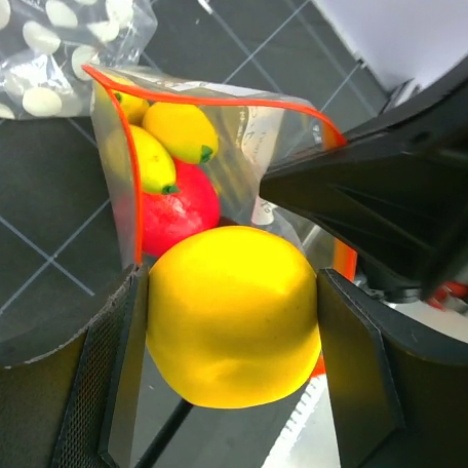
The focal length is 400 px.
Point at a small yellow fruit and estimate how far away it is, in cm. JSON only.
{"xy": [235, 341], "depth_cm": 13.2}
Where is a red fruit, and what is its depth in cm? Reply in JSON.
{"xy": [176, 216], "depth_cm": 30.3}
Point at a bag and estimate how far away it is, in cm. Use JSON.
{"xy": [2, 48], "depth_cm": 33.4}
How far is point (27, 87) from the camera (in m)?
0.336
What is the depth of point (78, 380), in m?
0.078
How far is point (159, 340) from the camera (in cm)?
13.7
